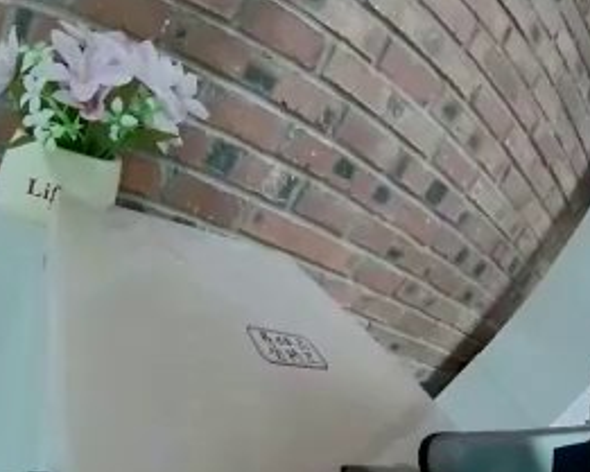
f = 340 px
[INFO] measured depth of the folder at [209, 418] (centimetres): 9.8
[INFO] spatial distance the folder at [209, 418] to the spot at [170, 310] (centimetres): 4.9
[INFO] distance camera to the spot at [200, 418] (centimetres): 9.6
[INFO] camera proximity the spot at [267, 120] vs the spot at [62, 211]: spot at [62, 211]
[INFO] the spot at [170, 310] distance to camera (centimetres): 12.9
